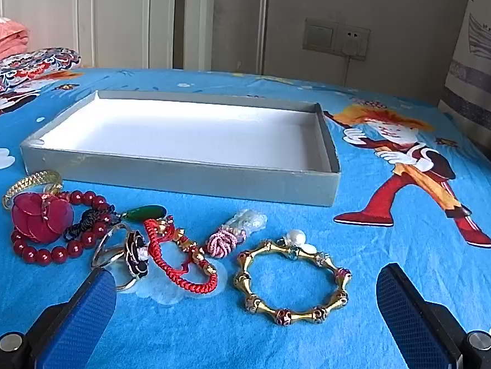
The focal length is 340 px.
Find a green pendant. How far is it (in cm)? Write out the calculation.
Location: (133, 214)
Endpoints: (122, 218), (166, 209)
Size in pixels = sqrt((166 - 122)**2 + (218 - 209)**2) = 45 px
True size ~ 3.5 cm
Depth = focal length * true size / size in pixels = 340 * 3.5 / 45 = 26.4 cm
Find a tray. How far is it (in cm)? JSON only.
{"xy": [228, 146], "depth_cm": 35.9}
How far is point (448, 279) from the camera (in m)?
0.211
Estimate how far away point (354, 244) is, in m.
0.243
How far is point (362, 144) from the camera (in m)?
0.399
